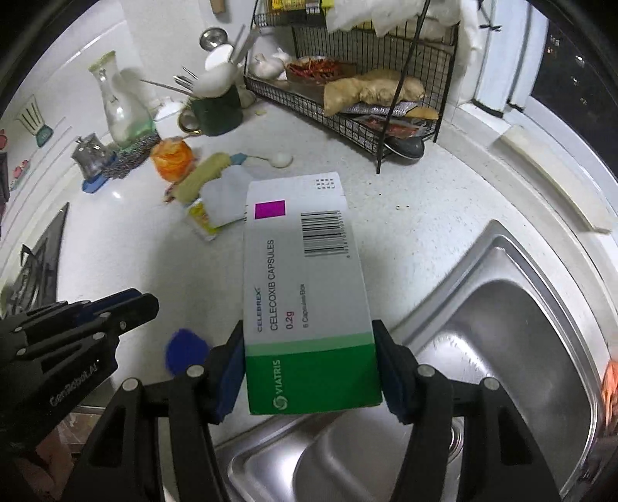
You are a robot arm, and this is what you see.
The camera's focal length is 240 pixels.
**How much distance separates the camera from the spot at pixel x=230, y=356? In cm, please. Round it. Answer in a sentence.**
I'd say 9 cm.

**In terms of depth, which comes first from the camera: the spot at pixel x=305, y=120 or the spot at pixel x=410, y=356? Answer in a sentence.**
The closer one is the spot at pixel x=410, y=356.

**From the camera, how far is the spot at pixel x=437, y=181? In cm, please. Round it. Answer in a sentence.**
Its depth is about 25 cm.

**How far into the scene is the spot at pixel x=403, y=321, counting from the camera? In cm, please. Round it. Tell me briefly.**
Depth: 18 cm.

